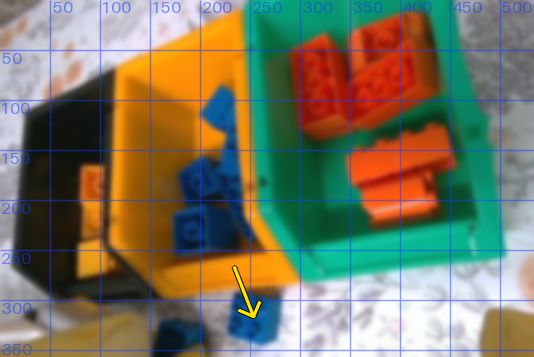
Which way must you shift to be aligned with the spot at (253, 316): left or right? left
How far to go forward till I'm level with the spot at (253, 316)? ~0.133 m
